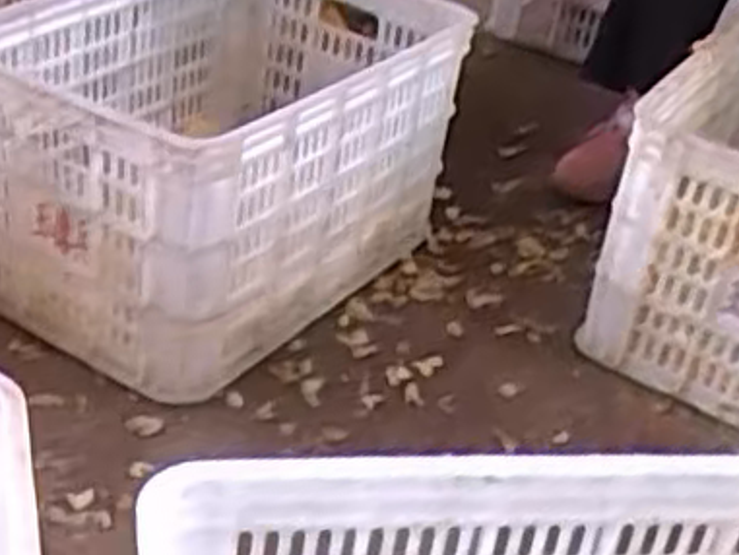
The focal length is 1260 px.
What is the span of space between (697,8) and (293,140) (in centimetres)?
71.5

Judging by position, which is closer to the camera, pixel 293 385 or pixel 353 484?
pixel 353 484

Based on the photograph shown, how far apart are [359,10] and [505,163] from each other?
0.296 m

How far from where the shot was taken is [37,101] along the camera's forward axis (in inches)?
44.92

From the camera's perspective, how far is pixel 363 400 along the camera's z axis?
1.257m

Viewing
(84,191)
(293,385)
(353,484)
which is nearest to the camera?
(353,484)

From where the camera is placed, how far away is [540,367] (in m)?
1.362

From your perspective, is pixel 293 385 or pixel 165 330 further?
pixel 293 385

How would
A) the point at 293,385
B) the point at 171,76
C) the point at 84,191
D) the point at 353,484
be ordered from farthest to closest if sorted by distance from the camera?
the point at 171,76
the point at 293,385
the point at 84,191
the point at 353,484

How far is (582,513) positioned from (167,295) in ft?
1.619

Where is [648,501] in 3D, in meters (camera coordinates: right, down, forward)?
(0.172, 0.138, 0.814)

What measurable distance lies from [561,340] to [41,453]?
0.586 metres

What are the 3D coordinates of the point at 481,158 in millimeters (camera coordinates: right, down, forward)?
(148, -160, 1702)

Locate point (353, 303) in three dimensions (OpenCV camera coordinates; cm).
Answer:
(-1.8, 2.8, 138.8)

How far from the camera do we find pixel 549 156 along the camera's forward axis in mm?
1733

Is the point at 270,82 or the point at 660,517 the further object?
the point at 270,82

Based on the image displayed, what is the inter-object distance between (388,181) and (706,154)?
34.2 cm

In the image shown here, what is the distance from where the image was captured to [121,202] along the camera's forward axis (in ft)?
3.702

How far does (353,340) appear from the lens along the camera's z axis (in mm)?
1335

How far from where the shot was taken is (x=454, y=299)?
1467 mm

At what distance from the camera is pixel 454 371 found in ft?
4.371

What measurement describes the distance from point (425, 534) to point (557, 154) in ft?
3.347

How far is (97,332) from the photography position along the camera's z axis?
47.93 inches
